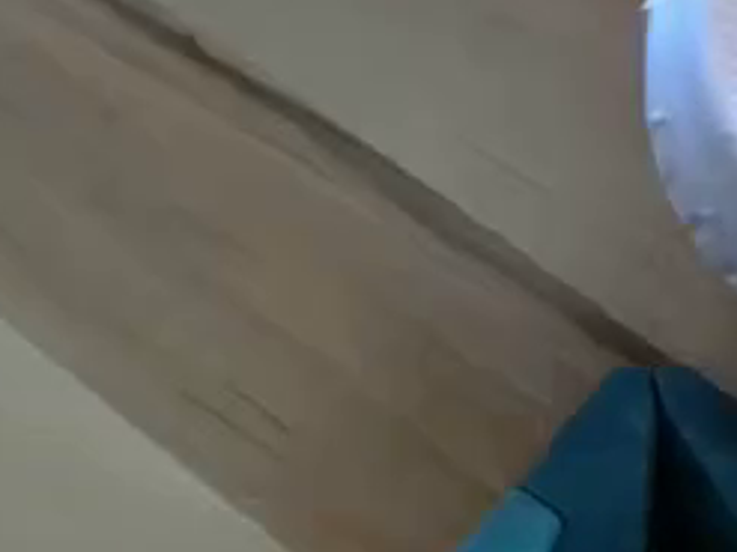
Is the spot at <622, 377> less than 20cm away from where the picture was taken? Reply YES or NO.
YES
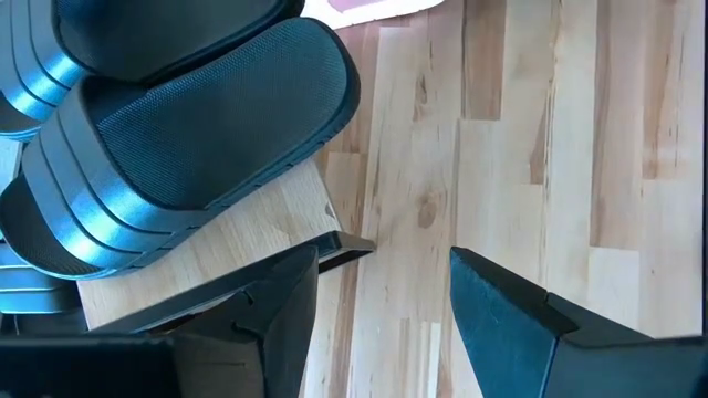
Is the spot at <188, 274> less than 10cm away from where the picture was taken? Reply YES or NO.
NO
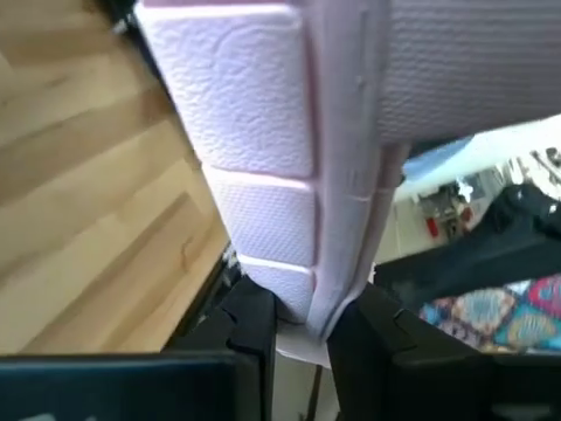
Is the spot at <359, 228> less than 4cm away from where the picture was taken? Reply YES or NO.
NO
